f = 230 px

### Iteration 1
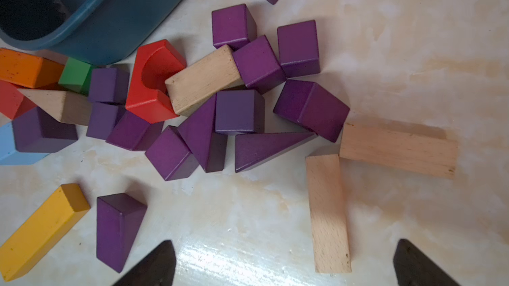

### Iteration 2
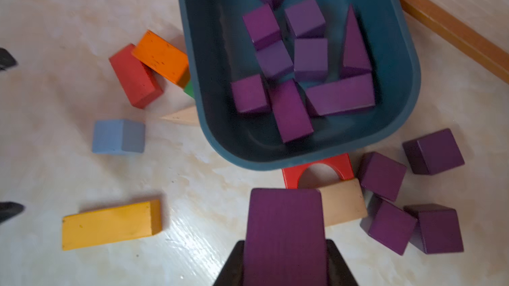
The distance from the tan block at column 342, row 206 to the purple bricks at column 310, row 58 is 121 mm.
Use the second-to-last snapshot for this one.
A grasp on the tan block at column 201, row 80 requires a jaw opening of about 30 mm.
